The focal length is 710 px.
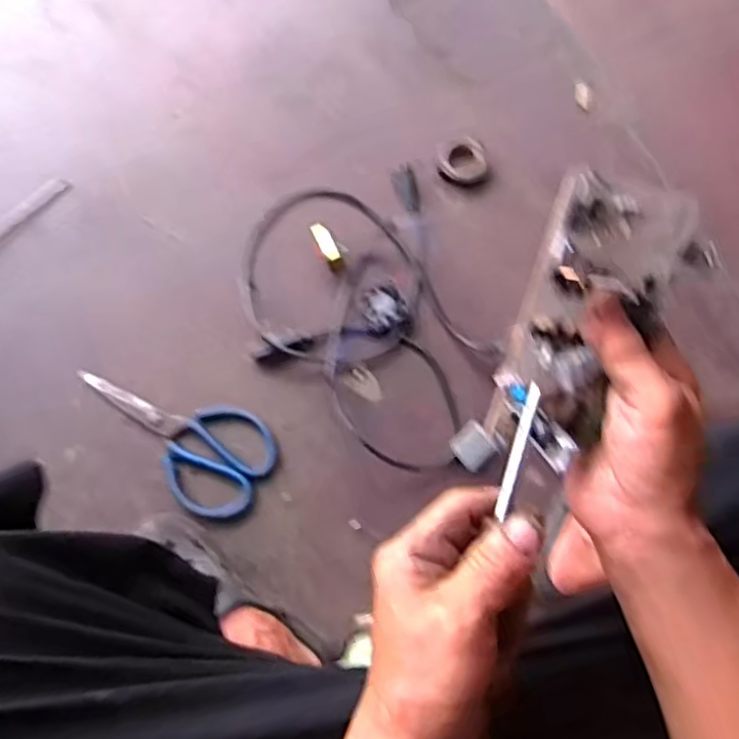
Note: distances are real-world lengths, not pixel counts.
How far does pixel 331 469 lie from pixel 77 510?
0.260 metres

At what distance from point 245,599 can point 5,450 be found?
11.76 inches

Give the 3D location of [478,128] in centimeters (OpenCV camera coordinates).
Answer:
(13.7, -30.4, 87.4)

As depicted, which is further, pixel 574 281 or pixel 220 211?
pixel 220 211

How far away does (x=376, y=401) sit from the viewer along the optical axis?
77.9 centimetres

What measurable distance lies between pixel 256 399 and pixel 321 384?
0.245 feet

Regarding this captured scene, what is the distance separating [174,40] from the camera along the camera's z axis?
2.910ft

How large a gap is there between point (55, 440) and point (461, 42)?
69.0 cm

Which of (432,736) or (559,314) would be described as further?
(559,314)

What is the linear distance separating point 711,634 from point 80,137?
2.729ft

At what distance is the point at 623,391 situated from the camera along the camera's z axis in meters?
0.336

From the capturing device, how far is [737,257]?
878 mm

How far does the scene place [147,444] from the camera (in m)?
0.768

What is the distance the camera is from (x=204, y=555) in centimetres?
70.0

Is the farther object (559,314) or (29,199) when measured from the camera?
(29,199)

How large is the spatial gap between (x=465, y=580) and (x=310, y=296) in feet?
1.750

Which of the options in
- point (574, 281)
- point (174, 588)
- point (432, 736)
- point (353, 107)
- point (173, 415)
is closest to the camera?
point (432, 736)

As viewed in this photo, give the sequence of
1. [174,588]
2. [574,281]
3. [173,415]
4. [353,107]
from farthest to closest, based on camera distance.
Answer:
1. [353,107]
2. [173,415]
3. [174,588]
4. [574,281]

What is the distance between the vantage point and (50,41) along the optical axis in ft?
2.869

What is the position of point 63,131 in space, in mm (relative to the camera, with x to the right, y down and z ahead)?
(-371, -289, 853)

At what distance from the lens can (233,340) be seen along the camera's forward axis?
807 millimetres

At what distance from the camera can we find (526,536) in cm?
32.8

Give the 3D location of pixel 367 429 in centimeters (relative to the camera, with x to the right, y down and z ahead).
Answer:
(-0.1, 6.3, 76.7)
